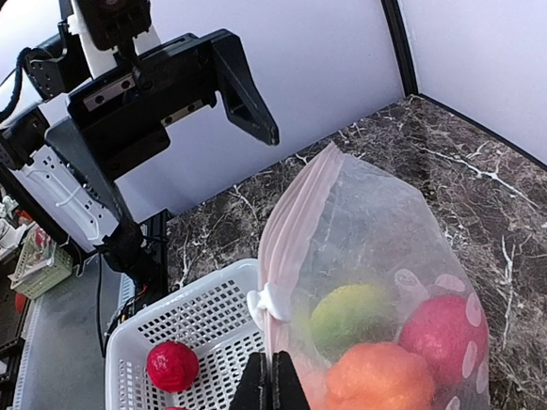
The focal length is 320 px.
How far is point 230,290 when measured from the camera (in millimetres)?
421

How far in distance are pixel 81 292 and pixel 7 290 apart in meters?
3.049

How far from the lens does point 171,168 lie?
2.458ft

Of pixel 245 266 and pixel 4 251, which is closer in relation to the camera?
pixel 245 266

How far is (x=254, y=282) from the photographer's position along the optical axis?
0.417 metres

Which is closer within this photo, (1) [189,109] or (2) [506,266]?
(1) [189,109]

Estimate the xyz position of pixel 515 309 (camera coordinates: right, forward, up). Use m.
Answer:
(0.303, 0.311, -0.132)

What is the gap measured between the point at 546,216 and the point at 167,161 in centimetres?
77.1

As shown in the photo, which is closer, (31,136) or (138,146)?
(138,146)

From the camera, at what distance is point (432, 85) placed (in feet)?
2.262

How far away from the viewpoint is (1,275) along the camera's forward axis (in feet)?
9.295

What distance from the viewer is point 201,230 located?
677 millimetres

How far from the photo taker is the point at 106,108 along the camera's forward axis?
0.187 m

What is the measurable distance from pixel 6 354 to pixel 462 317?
1.014m

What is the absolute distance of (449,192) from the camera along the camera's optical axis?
48.6 cm

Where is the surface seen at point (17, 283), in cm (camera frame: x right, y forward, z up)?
(-72.1, 69.2, -22.4)

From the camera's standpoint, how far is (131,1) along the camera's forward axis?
13.3 centimetres

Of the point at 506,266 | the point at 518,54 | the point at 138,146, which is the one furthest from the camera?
the point at 518,54

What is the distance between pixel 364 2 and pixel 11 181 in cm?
94.5

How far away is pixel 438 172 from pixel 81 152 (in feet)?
1.802

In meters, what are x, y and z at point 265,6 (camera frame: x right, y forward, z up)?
(-0.017, 0.592, 0.419)

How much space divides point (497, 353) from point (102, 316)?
27.71 inches

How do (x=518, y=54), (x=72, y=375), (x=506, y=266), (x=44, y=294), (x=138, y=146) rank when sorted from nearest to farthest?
(x=138, y=146) < (x=506, y=266) < (x=518, y=54) < (x=72, y=375) < (x=44, y=294)
